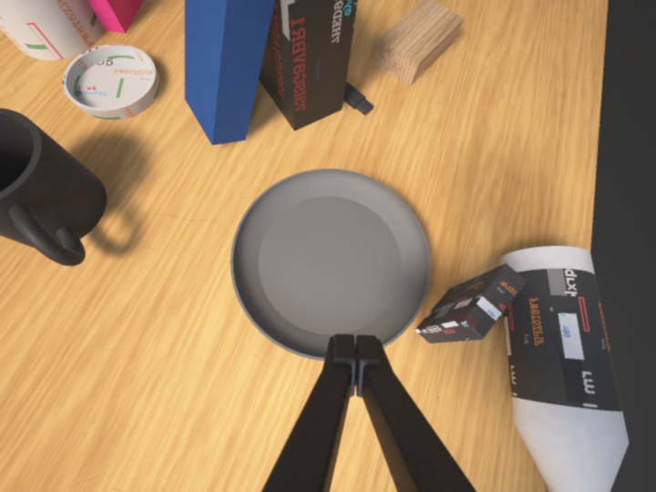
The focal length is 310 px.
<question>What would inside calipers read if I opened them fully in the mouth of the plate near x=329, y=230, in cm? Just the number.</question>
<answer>14.1</answer>
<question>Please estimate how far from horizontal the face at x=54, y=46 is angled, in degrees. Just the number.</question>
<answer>90</answer>
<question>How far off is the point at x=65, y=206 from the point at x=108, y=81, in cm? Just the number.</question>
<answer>14.6</answer>
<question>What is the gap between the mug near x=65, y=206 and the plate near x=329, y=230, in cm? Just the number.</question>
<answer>9.3</answer>
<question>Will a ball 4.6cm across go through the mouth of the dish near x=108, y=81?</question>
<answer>Yes.</answer>
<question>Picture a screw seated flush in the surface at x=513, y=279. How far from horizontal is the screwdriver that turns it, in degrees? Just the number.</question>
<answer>90</answer>
